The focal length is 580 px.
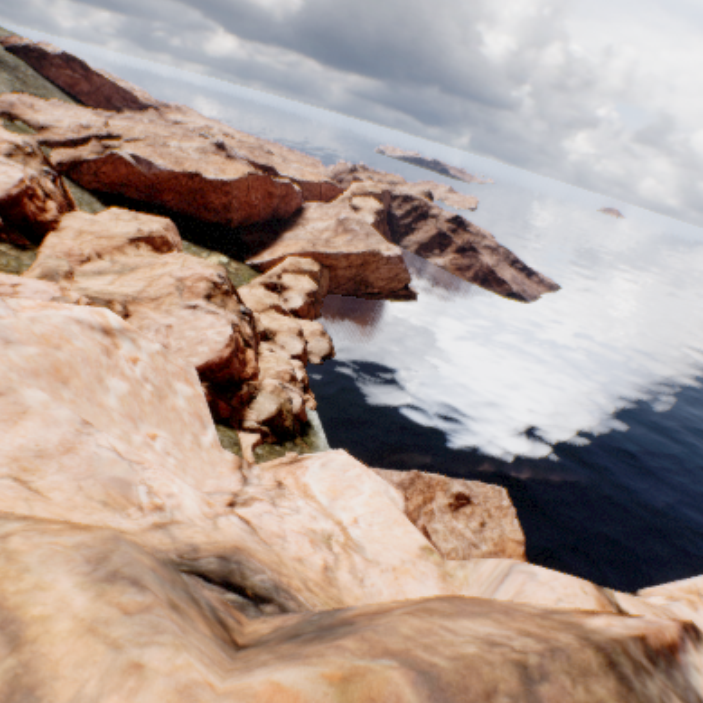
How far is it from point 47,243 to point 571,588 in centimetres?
5275

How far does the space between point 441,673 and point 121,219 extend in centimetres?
6434

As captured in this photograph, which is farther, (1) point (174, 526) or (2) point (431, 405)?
(2) point (431, 405)

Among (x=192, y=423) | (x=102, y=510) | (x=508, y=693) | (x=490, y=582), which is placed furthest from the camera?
(x=192, y=423)

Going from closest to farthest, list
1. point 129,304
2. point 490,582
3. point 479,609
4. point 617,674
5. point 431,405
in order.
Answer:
point 617,674, point 479,609, point 490,582, point 129,304, point 431,405

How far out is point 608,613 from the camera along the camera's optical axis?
5.95m

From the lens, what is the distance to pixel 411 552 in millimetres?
12870

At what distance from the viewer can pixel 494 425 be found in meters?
62.3

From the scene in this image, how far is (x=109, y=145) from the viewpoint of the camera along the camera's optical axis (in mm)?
72939

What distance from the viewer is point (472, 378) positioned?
7174 cm

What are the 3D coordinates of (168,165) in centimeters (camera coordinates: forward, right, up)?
(7869, -2531, 2539)

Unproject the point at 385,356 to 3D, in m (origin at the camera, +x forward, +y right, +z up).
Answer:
(69.62, 3.82, -0.82)

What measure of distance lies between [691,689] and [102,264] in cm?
5438

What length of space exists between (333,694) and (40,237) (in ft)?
190

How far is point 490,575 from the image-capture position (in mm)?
11520

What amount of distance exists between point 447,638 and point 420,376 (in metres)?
63.2

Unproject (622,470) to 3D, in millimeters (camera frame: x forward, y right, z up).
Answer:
(62004, 27761, -12531)

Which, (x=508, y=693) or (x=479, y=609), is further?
(x=479, y=609)

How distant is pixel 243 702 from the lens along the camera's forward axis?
3.72 m

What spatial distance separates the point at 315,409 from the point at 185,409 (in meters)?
38.4

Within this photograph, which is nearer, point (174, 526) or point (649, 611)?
point (174, 526)

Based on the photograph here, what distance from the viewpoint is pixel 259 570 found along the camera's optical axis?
30.1 feet

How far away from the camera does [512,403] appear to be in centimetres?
6856
